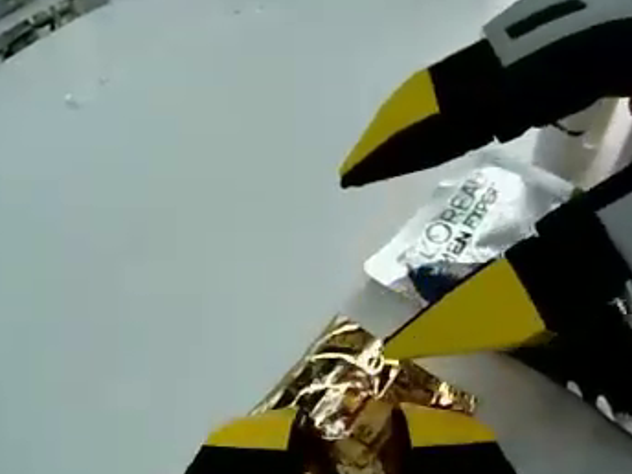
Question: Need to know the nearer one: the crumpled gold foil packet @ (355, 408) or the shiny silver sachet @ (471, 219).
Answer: the crumpled gold foil packet

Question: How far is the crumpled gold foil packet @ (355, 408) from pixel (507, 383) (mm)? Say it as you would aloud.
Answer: fifty-eight millimetres

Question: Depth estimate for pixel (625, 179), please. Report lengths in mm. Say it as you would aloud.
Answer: sixty-six millimetres

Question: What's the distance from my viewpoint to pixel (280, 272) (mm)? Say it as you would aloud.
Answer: one hundred sixty-seven millimetres

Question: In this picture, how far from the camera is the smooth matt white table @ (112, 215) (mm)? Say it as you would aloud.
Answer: two hundred millimetres

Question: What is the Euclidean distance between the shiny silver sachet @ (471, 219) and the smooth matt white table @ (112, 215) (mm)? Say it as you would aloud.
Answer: one hundred ninety-two millimetres

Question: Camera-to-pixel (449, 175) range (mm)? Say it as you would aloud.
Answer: two hundred millimetres

